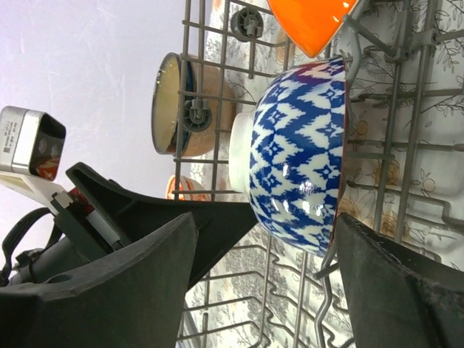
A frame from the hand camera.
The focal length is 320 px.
If you compare the patterned bowl seen at (287, 137) and the orange bowl seen at (309, 18), the one nearest the gripper jaws is the patterned bowl.
